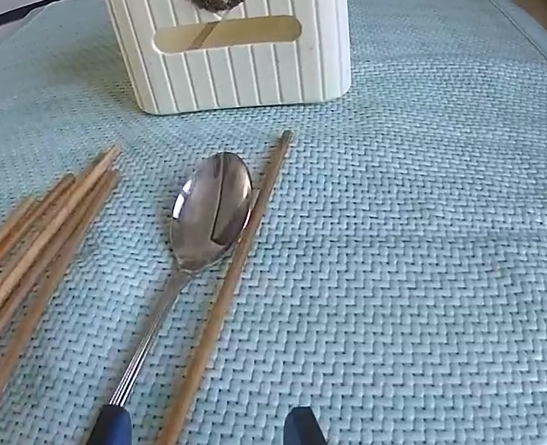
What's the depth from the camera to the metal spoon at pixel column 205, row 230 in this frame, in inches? The metal spoon at pixel column 205, row 230 sits about 8.5 inches away.
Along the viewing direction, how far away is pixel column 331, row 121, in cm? Somewhere near 30.4 centimetres.
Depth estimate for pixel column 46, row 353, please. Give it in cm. 18.4 centimetres from the camera.
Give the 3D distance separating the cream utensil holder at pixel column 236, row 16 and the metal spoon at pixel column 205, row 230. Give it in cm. Looks like 14.8 centimetres.
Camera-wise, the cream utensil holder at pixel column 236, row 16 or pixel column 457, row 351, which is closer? Pixel column 457, row 351 is in front.
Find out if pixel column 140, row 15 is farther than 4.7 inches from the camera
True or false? True
